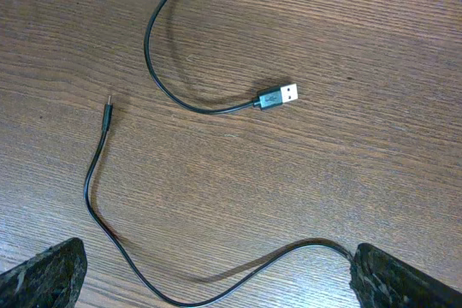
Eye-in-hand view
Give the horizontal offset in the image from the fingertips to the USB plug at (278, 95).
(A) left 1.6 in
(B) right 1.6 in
(B)
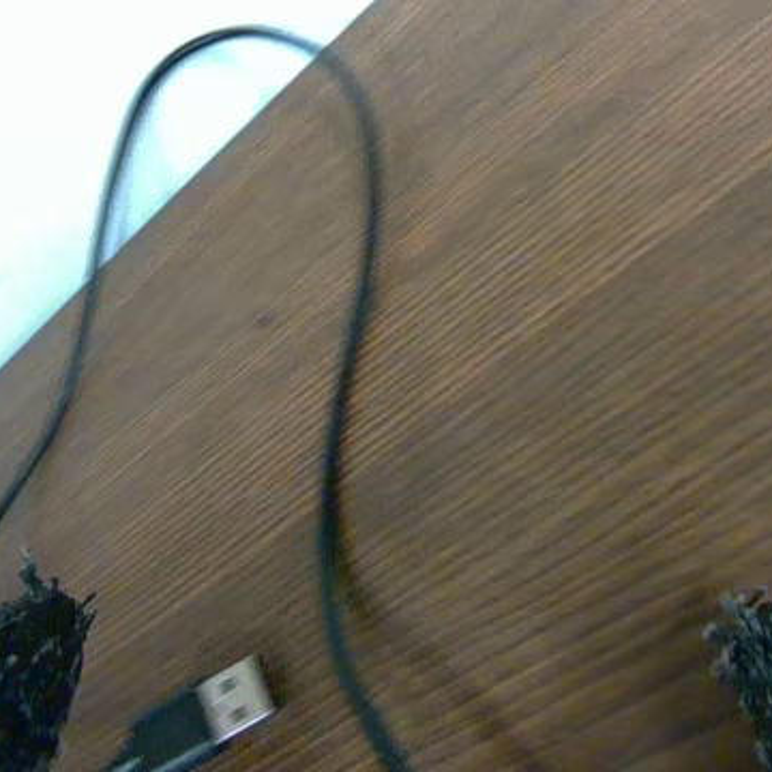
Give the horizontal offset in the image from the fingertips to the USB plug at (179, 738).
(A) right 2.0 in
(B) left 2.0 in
(B)
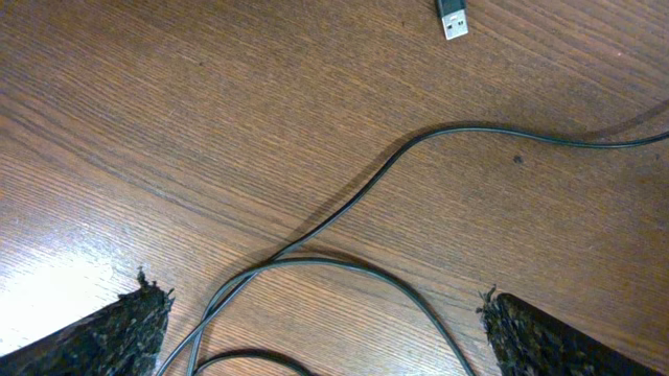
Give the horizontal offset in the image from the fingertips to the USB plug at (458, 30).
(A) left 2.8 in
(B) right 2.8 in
(B)
